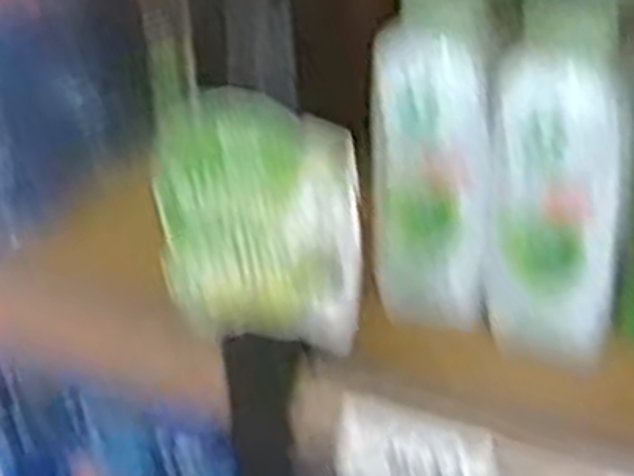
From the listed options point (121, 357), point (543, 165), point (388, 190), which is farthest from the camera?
point (121, 357)

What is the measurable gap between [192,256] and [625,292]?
19.4cm

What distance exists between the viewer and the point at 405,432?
515 millimetres

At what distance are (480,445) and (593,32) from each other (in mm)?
182

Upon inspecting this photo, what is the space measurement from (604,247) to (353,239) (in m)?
0.129

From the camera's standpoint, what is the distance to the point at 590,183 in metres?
0.495

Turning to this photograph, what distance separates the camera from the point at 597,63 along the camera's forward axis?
1.575ft

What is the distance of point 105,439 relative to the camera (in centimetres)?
67.6

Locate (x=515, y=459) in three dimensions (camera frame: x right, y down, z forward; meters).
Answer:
(0.093, 0.103, 0.550)

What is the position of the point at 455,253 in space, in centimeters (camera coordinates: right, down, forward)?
(6.5, 0.7, 54.5)

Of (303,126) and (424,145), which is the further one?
(424,145)

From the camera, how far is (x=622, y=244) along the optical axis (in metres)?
0.513

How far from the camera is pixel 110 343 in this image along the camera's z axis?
0.652 m

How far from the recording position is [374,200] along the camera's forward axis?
0.559 metres

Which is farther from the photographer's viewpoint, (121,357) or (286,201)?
(121,357)

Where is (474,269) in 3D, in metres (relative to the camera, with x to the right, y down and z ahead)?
(0.074, 0.015, 0.544)

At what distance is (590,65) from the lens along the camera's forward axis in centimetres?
48.0

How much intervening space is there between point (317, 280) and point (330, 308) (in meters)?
0.012

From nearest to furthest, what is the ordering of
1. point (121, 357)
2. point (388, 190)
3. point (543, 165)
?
point (543, 165), point (388, 190), point (121, 357)

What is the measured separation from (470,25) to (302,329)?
0.151 m

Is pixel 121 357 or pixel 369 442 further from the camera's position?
pixel 121 357

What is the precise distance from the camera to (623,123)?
49.2 cm

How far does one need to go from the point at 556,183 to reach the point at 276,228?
124 mm
